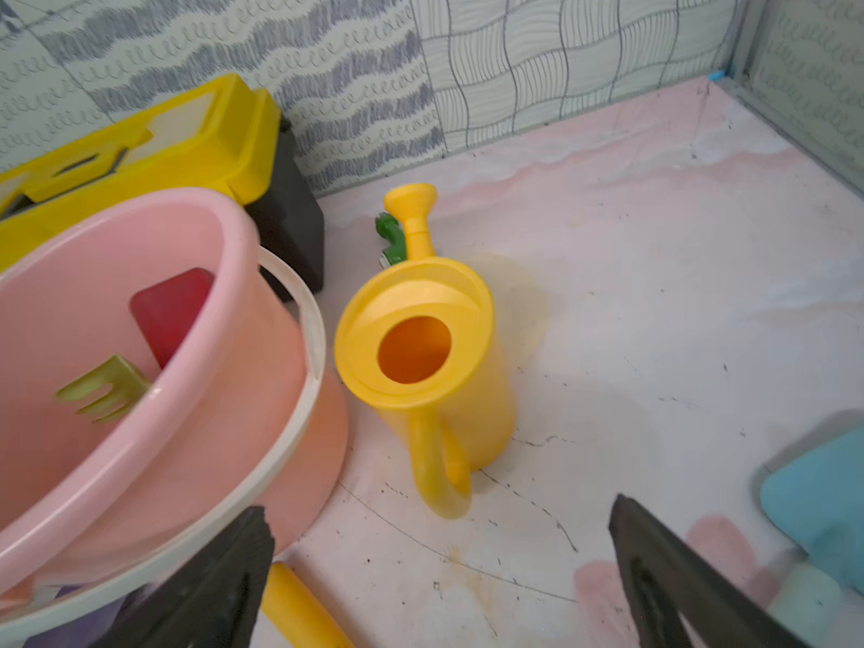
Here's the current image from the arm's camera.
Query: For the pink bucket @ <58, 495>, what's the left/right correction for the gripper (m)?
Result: left: 0.123 m
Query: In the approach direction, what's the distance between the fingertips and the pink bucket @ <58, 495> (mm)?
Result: 17 mm
